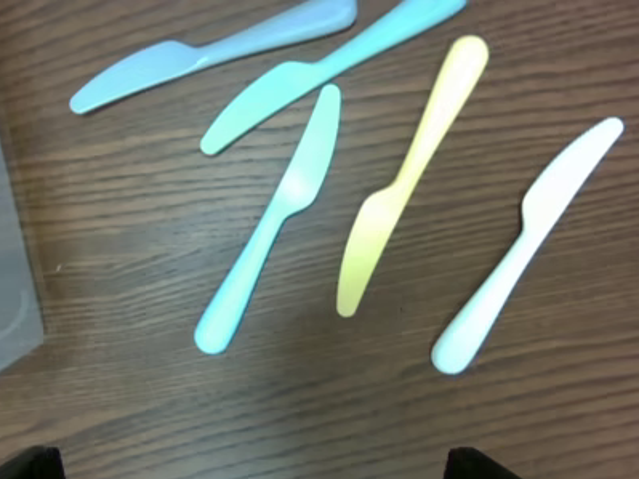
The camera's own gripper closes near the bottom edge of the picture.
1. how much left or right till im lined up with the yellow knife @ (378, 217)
Right by 7.7 centimeters.
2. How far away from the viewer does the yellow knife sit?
About 30.1 centimeters.
